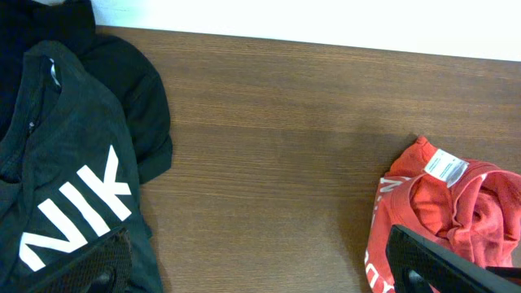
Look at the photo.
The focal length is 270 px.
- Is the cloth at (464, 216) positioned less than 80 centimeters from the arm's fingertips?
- yes
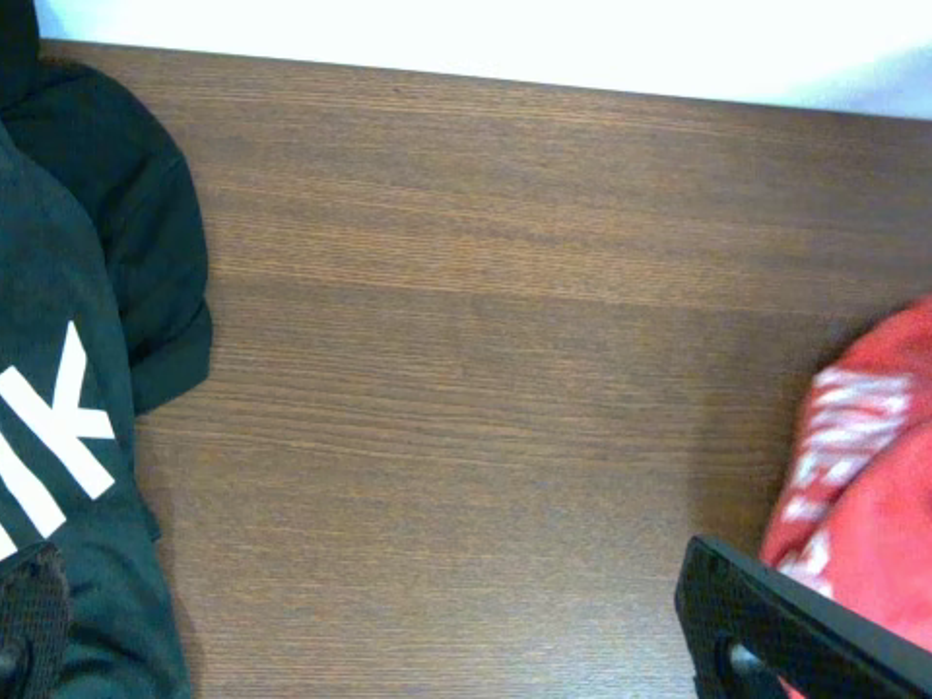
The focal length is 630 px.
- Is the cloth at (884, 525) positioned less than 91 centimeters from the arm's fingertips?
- yes
